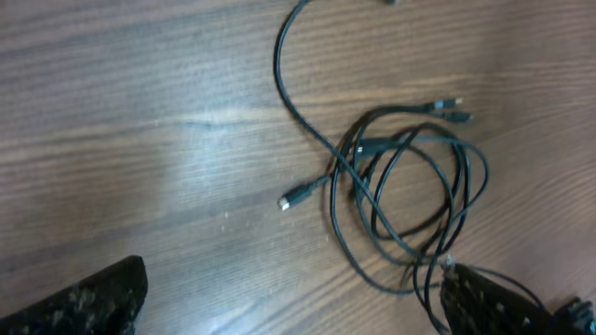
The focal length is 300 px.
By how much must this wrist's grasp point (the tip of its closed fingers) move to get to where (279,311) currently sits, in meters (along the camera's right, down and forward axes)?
(-0.016, 0.096, 0.177)

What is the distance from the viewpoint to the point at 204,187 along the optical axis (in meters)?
0.242

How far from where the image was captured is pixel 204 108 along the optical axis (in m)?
0.240

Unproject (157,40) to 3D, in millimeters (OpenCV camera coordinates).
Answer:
(-105, -95, 224)

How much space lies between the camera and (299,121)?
269mm

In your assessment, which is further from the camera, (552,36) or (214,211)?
(552,36)

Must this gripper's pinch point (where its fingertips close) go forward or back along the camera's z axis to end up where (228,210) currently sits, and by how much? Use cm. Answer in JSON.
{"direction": "forward", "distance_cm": 15.5}

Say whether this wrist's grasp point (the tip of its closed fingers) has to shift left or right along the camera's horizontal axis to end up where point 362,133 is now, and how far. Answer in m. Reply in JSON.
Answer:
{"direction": "right", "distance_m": 0.062}

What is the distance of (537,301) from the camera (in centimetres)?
43.2

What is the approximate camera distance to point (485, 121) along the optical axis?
1.230ft

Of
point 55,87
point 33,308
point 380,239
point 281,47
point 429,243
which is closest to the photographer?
point 33,308

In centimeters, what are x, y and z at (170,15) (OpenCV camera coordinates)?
(-9.7, -11.6, 22.7)

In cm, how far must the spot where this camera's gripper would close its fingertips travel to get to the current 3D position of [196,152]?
17.0

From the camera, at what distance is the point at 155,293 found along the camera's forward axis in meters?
0.230

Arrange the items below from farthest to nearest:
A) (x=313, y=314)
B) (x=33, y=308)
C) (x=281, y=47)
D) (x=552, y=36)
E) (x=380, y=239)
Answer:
(x=552, y=36) → (x=380, y=239) → (x=313, y=314) → (x=281, y=47) → (x=33, y=308)

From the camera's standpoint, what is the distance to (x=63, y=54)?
20.2 cm

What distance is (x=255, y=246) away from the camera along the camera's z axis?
261mm

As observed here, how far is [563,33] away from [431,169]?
0.322 metres

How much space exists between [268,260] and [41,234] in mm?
164

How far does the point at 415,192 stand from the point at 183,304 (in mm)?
253

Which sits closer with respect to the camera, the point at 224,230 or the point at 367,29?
the point at 224,230

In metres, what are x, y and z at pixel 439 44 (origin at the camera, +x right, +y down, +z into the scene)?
(0.158, -0.139, 0.338)

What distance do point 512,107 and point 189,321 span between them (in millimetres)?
449

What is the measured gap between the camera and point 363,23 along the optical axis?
29.7 cm

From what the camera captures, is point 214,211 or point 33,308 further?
point 214,211

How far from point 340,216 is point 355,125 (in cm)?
9.0

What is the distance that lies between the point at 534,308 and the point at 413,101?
288 mm
